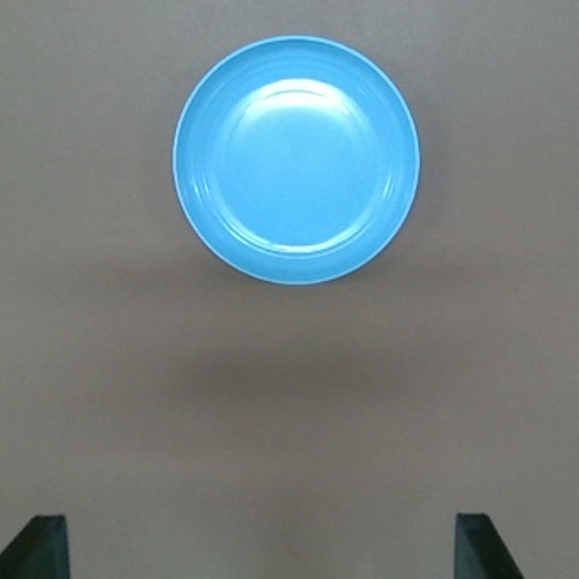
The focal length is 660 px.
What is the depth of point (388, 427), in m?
0.607
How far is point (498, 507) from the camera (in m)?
0.628
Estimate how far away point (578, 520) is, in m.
0.632
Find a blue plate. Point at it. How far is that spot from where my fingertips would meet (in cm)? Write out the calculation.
Where the fingertips would meet: at (263, 527), depth: about 16.4 cm
Blue plate: at (297, 146), depth: about 54.3 cm
Forward = object depth - fingertip depth = 54.3 - 16.4 = 37.9 cm
Right of the fingertips: about 0.4 cm
Down from the fingertips: about -17.3 cm
Straight-line distance = sqrt(forward^2 + right^2 + down^2) = sqrt(37.9^2 + 0.4^2 + (-17.3)^2) = 41.7 cm
